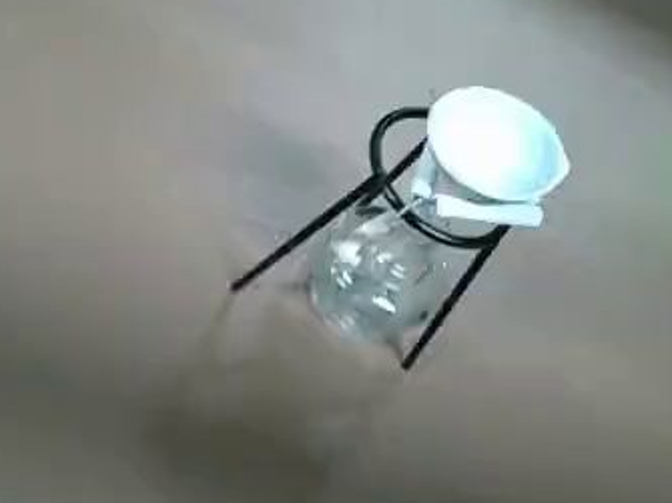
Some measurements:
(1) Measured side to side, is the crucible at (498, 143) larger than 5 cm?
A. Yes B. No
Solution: A
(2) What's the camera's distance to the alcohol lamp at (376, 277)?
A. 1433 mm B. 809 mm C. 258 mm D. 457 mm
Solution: D
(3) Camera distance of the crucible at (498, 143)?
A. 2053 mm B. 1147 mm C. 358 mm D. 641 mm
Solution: C
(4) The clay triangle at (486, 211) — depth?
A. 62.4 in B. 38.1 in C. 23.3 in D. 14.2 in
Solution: D
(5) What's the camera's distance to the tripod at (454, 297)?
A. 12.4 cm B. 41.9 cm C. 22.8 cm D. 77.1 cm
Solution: B
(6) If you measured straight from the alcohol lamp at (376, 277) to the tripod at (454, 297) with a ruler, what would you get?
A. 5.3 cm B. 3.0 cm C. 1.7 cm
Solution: A
